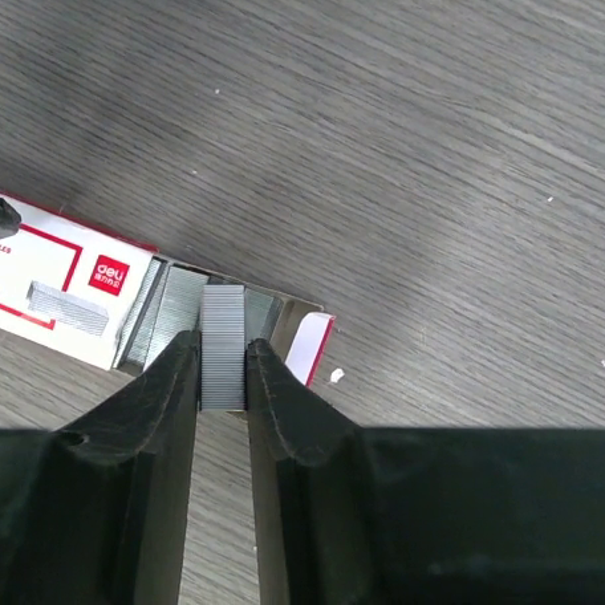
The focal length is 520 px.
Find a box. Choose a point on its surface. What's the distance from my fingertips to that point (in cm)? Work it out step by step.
Where the fingertips would meet: pixel (220, 349), depth ≈ 14.9 cm
Box: pixel (93, 293), depth ≈ 15.4 cm
Forward = object depth - fingertip depth = 15.4 - 14.9 = 0.5 cm
Right of the fingertips ≈ -3.8 cm
Down from the fingertips ≈ -1.6 cm
Total distance = sqrt(forward^2 + right^2 + down^2) = sqrt(0.5^2 + (-3.8)^2 + (-1.6)^2) = 4.2 cm
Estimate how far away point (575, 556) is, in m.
0.030
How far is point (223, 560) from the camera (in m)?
0.169
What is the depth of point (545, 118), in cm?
15.5
